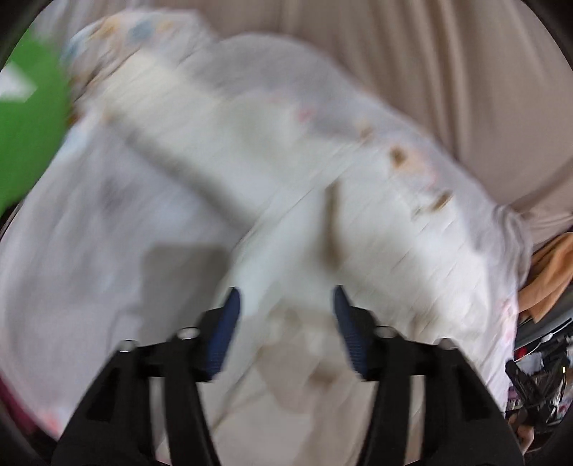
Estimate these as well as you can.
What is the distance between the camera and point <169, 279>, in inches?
approx. 8.4 in
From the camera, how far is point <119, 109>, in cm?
approx. 26.4 cm
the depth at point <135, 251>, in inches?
approx. 8.2 in
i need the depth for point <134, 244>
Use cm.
approx. 21.2 cm
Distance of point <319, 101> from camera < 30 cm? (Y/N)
N
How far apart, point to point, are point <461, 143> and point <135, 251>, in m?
approx. 0.754 m
